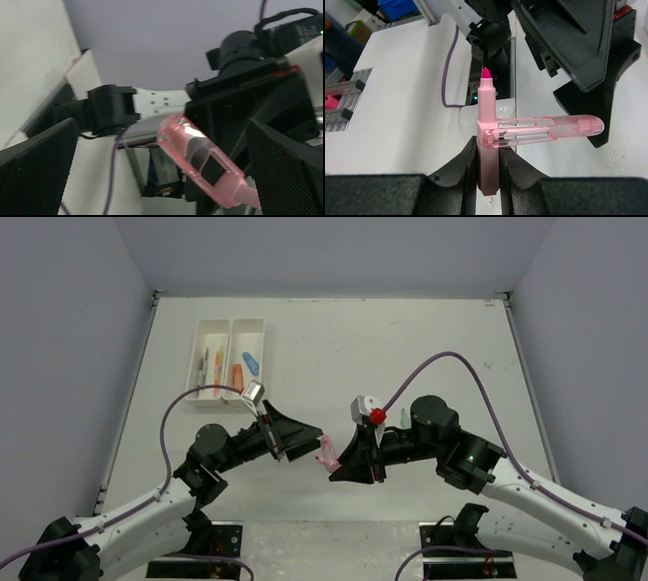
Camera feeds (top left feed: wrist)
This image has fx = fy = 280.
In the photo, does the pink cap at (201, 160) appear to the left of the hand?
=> No
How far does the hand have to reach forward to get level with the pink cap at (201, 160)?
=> 11 millimeters
